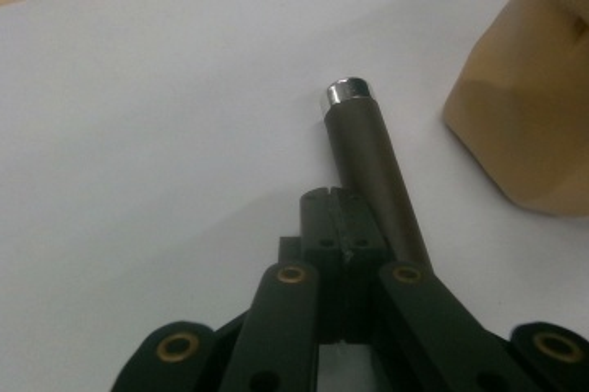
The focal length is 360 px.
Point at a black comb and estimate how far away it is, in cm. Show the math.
Position in the image: (373, 173)
Endpoints: (345, 187), (400, 169)
Size in pixels = sqrt((400 - 345)^2 + (187 - 169)^2) = 58 px
Actual size ≈ 1.5 cm
Depth = focal length * actual size / size in pixels = 360 * 1.5 / 58 = 9.3 cm
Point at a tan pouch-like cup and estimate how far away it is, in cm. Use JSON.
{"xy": [555, 115], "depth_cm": 9.0}
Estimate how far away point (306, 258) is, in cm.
7.4
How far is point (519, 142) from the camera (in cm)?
10.3
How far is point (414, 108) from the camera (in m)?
0.139
